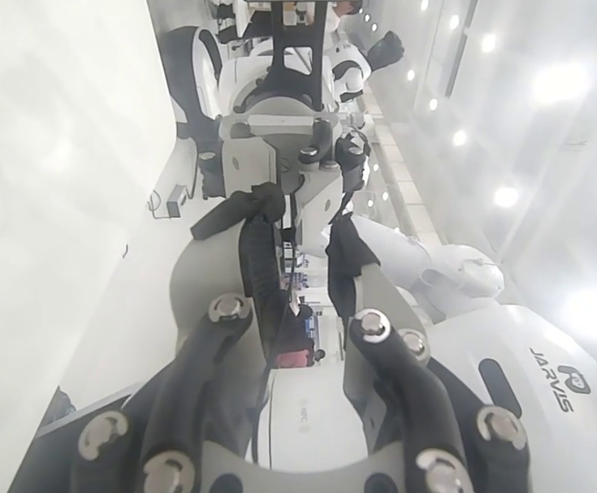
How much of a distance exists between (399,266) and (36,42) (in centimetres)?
54.2

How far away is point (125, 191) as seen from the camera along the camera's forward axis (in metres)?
0.529

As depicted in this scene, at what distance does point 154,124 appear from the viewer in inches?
24.64

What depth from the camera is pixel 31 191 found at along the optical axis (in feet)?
1.146

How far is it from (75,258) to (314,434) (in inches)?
13.15

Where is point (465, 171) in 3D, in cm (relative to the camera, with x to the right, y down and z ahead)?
(271.0, -121.0, 565.9)

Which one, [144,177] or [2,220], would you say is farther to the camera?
[144,177]

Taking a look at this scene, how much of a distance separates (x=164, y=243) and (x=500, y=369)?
2376 mm

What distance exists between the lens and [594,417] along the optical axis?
0.364 metres

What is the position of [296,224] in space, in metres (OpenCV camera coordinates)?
(0.000, -0.009, 0.141)

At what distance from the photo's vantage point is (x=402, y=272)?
60.8cm

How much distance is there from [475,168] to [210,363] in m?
6.217

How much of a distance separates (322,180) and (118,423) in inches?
4.52

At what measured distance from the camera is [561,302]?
4401 millimetres

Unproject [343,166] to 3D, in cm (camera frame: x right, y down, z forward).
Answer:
(2.4, -4.1, 17.9)

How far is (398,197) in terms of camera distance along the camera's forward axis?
5.864 metres

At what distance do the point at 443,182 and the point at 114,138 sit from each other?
6.184 m

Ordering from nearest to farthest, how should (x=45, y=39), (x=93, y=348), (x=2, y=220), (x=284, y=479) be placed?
1. (x=284, y=479)
2. (x=2, y=220)
3. (x=45, y=39)
4. (x=93, y=348)

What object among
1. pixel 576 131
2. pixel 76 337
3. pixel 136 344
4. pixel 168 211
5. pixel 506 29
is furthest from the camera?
pixel 506 29

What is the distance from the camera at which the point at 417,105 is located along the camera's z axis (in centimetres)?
620.0

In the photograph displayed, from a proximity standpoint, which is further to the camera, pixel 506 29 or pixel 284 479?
pixel 506 29

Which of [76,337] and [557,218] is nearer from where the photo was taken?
[76,337]

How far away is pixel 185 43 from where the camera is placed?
2.165 m
